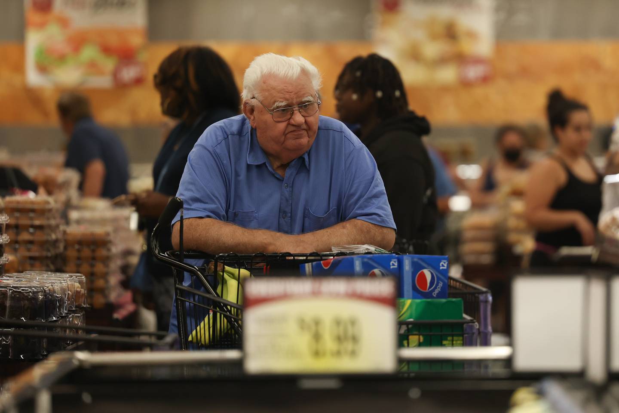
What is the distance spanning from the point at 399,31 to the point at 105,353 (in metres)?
16.2

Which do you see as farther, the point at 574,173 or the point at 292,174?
the point at 574,173

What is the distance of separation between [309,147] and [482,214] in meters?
10.0

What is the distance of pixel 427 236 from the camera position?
7.67 meters

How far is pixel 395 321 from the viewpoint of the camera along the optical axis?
2.45 metres

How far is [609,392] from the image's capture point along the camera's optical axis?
229 centimetres

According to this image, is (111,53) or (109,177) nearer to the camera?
(109,177)

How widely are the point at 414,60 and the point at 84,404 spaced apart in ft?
53.9

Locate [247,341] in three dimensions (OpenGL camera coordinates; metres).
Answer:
(-0.09, -0.20, -2.42)

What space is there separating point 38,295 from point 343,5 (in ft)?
48.6

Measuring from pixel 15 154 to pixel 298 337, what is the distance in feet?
56.0

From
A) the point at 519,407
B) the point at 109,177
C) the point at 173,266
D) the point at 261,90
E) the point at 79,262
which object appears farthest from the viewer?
the point at 109,177

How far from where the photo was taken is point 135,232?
422 inches

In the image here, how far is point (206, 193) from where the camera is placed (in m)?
5.13

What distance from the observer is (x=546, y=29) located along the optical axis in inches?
763

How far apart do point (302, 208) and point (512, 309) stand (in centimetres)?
274

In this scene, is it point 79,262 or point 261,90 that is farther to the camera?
point 79,262

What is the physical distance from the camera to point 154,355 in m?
2.53

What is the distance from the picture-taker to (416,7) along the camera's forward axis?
18.6 m

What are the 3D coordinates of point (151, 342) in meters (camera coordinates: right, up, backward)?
(-0.29, -0.25, -2.97)

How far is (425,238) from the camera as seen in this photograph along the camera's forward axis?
760 centimetres

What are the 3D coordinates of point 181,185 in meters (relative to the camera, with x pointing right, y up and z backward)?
(-0.42, 0.07, -5.30)

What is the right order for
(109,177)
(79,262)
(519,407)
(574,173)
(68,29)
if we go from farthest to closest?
(68,29), (109,177), (574,173), (79,262), (519,407)
